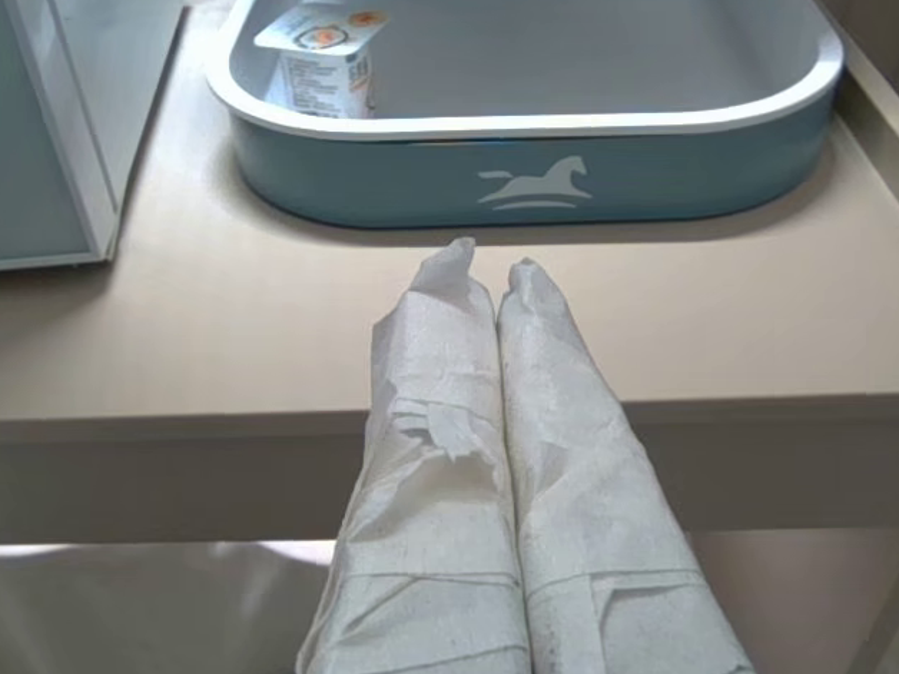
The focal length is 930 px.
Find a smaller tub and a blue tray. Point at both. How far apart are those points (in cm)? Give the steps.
Smaller tub: at (327, 63), depth ≈ 50.8 cm
Blue tray: at (551, 168), depth ≈ 46.5 cm
Difference across the image ≈ 13.4 cm
Depth difference = 50.8 − 46.5 = 4.3 cm
Total distance = √(difference across the image² + depth difference²) = √(13.4² + 4.3²) = 14.1 cm
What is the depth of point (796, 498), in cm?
44.1
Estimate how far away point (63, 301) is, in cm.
46.5
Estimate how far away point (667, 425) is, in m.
0.400
